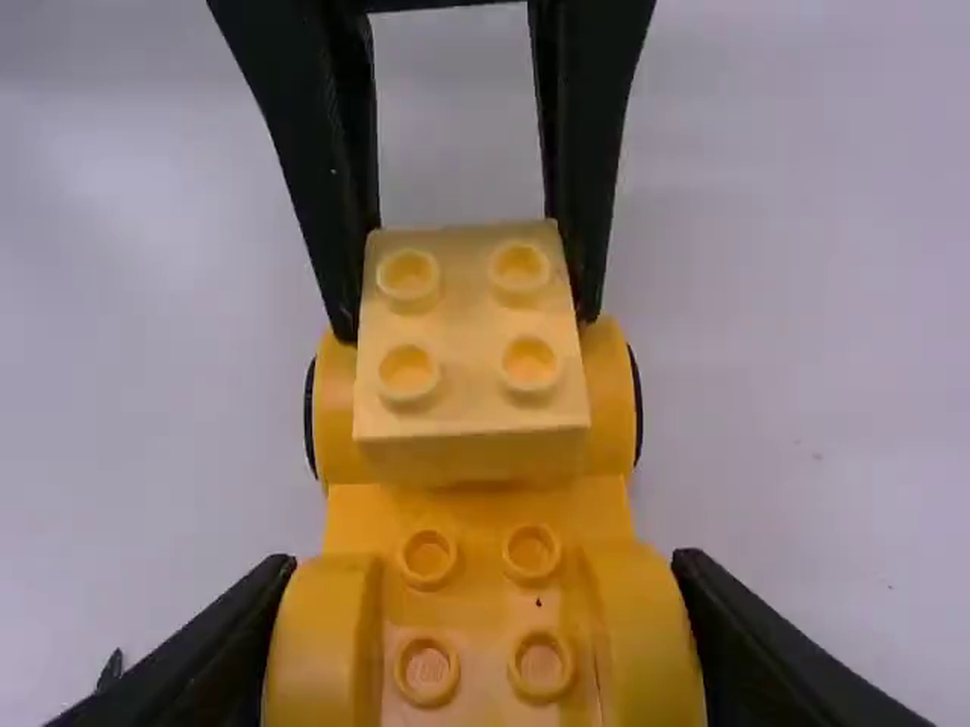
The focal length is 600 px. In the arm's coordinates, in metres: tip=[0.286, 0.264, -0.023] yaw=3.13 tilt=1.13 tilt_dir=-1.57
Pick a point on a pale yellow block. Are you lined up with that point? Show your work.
Pale yellow block: pixel (472, 341)
Going straight down, the gripper lands at: (491, 588)
Gap right in the image ≈ -0.001 m
Gap up in the image ≈ 0.026 m
Image right, in the arm's axes = (cos(yaw), sin(yaw)) = (cos(3.13), sin(3.13)) = (-1.000, 0.012)
Image up, in the arm's axes = (-sin(yaw), cos(yaw)) = (-0.012, -1.000)
Move = gap right × image right + gap up × image up = -0.001 × (-1.000, 0.012) + 0.026 × (-0.012, -1.000) = (0.001, -0.026) m
Target = tip + move = (0.286, 0.264) + (0.001, -0.026) = (0.287, 0.238) m
Length of the move = √(0.001² + (-0.026)²) = 0.026 m
Lined up (within 0.02 m)? 0.026 ≥ 0.02, so no
